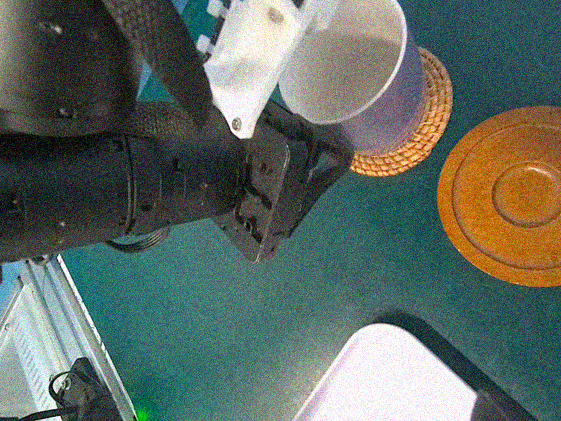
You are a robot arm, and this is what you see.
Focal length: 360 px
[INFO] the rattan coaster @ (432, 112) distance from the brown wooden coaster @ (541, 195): 9.2 cm
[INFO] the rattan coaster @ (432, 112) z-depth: 27.7 cm
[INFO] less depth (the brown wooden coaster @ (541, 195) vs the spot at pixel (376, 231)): the brown wooden coaster @ (541, 195)
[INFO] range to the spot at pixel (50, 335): 50.7 cm
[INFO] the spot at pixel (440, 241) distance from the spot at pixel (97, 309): 41.7 cm
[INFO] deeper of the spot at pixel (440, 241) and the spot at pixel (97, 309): the spot at pixel (97, 309)
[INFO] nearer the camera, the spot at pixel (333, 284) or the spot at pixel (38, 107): the spot at pixel (38, 107)
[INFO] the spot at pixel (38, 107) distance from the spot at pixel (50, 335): 51.3 cm
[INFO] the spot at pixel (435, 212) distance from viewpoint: 26.8 cm
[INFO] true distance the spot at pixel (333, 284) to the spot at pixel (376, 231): 5.5 cm
